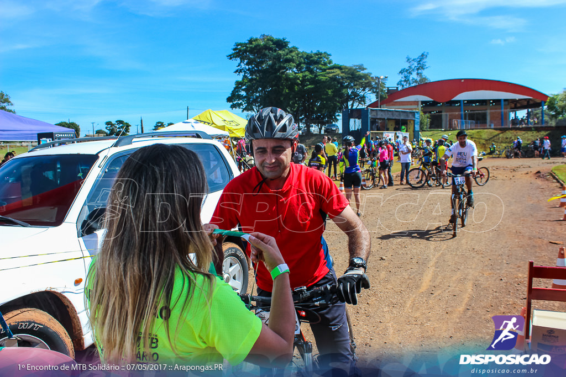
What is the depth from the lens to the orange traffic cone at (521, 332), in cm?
313.7
